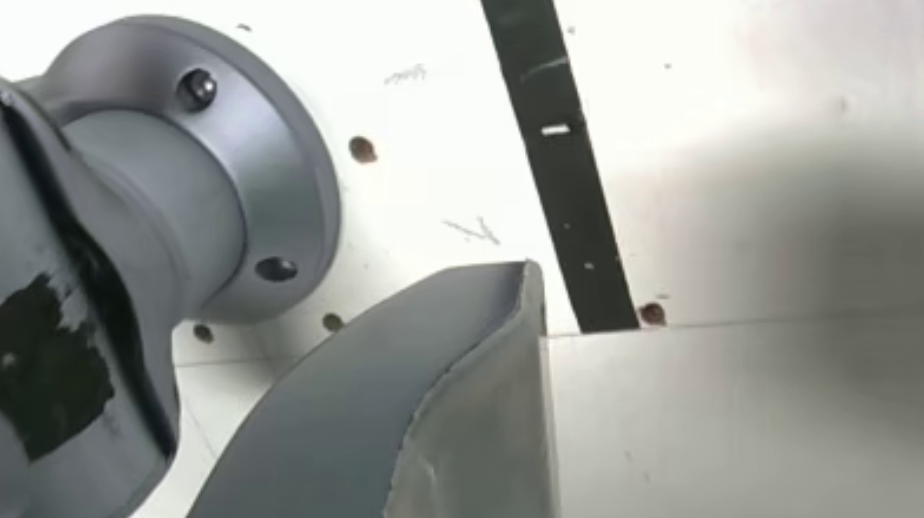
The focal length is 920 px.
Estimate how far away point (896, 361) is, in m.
0.274
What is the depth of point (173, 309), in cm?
25.9
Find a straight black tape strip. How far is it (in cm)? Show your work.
Pixel: (540, 74)
Endpoints: (508, 84), (572, 66)
Apparent size = sqrt((572 - 508)^2 + (84 - 66)^2) = 66 px
Actual size ≈ 1.9 cm
Distance = focal length * actual size / apparent size = 920 * 1.9 / 66 = 26.5 cm
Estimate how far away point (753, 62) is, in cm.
23.8
